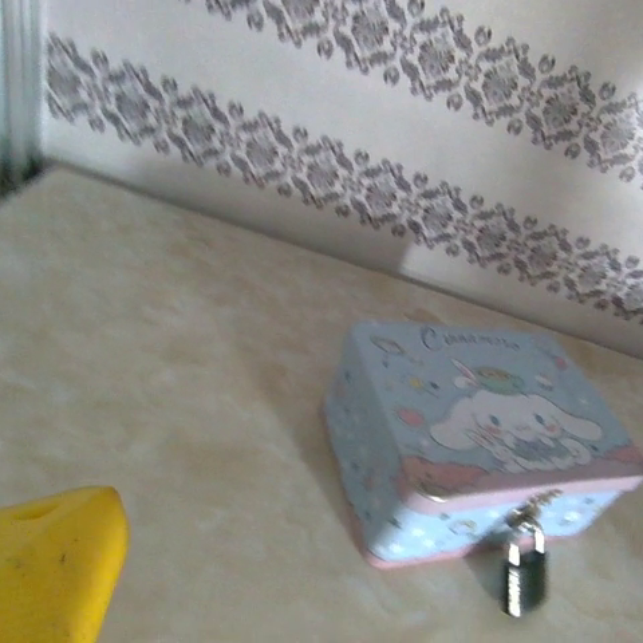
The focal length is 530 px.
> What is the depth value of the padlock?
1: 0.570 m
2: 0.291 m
2
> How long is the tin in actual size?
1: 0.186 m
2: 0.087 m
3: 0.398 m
1
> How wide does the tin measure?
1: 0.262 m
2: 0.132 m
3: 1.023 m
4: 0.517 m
2
